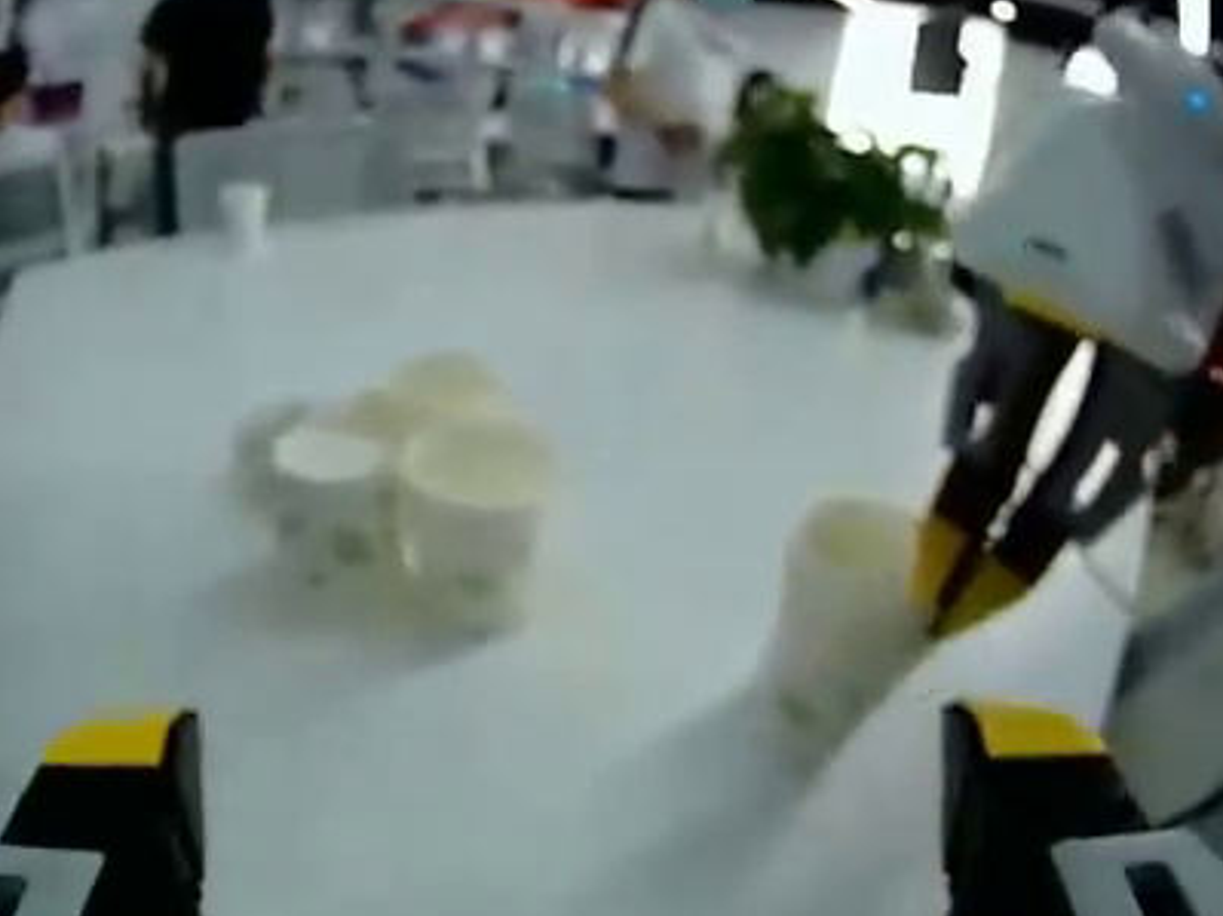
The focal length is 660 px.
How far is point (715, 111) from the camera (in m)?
1.562
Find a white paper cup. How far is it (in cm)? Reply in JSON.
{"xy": [476, 479], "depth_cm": 28.0}
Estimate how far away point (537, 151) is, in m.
2.749
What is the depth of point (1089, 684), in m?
0.283
